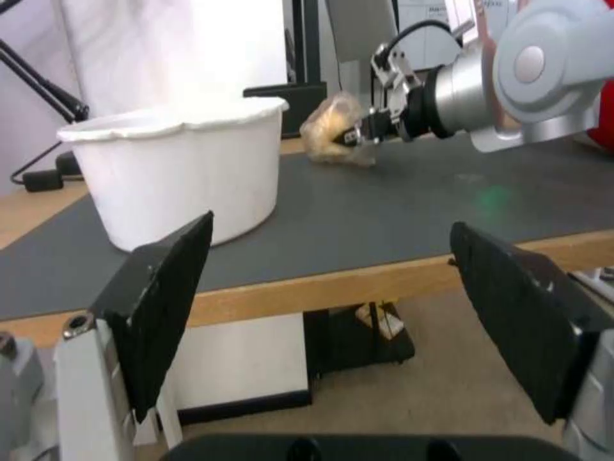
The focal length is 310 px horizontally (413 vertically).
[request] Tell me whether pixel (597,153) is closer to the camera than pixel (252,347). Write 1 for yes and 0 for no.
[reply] 1
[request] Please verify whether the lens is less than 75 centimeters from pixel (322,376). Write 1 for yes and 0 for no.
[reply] 0
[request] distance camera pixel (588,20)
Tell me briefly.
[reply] About 25 centimeters from the camera.
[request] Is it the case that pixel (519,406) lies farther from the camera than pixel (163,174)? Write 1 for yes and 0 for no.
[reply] 1
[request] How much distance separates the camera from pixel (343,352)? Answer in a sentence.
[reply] I'd say 130 centimeters.
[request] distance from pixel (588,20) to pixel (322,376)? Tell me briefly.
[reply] Somewhere around 118 centimeters.
